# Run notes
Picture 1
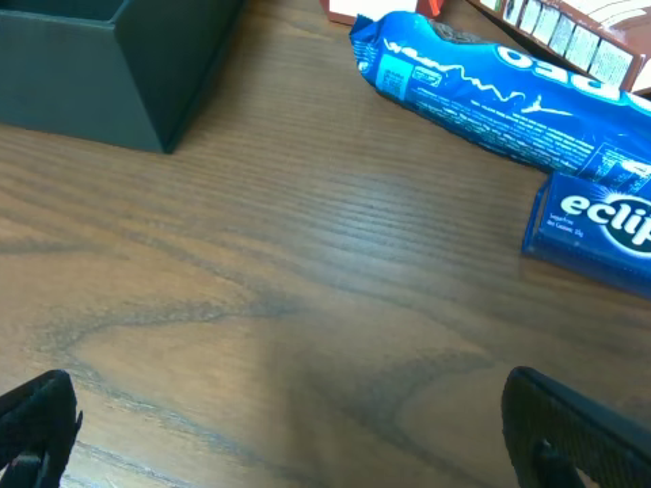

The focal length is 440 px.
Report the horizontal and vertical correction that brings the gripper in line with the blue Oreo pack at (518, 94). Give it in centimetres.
Right: 10.8 cm and up: 5.0 cm
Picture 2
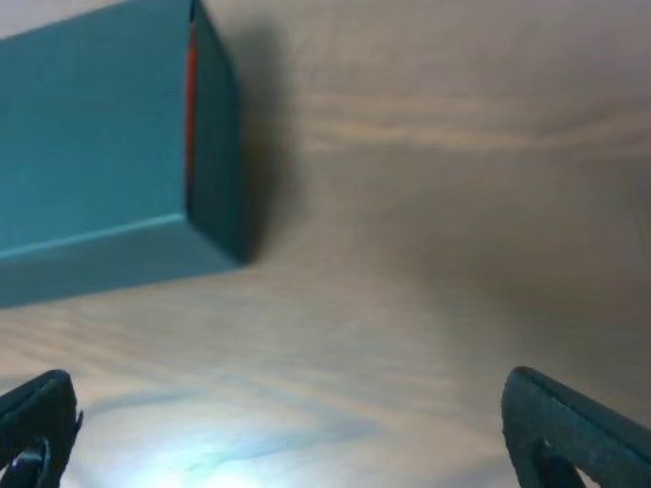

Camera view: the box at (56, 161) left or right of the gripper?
Left
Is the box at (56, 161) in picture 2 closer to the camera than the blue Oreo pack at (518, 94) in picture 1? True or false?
False
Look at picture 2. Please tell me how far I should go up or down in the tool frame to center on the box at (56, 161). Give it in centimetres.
Up: 0.8 cm
